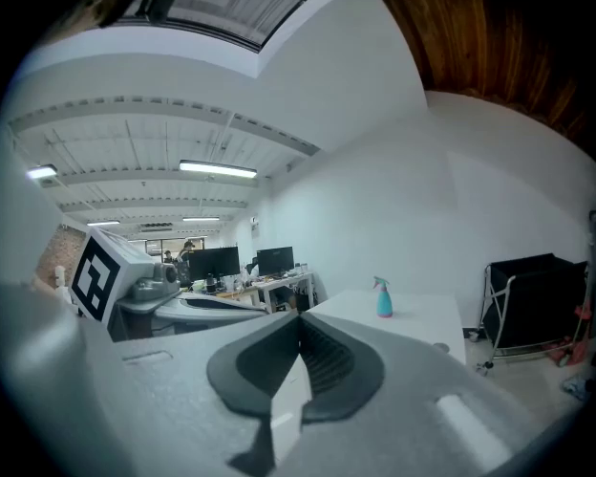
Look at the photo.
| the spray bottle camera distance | 0.61 m |
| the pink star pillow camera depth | Not found |
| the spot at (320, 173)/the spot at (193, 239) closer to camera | The spot at (320, 173) |
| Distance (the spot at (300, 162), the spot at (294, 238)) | 1.42 m |
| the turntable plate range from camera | Can't see any turntable plate |
